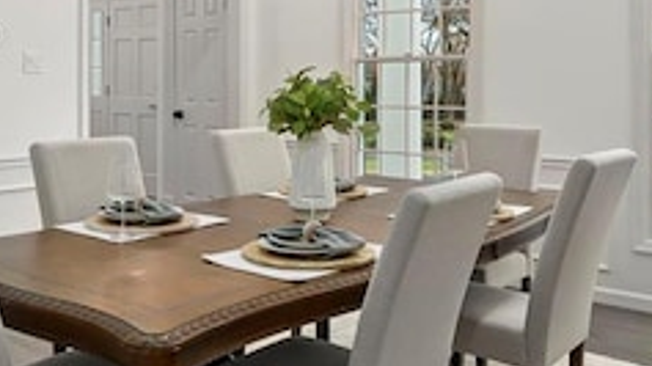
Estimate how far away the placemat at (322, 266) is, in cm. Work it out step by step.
Edge pixels: (243, 257), (377, 258)
True size ≈ 34.3 cm
Size in pixels = √((377 − 243)² + (258 − 257)²) = 134 px
Focal length ≈ 810 px
Distance = focal length × true size ÷ size in pixels = 810 × 34.3 ÷ 134 = 207.3 cm
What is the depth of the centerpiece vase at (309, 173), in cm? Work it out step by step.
Edge pixels: (311, 131), (313, 217)
True size ≈ 27.7 cm
Size in pixels = √((313 − 311)² + (217 − 131)²) = 86 px
Distance = focal length × true size ÷ size in pixels = 810 × 27.7 ÷ 86 = 260.9 cm
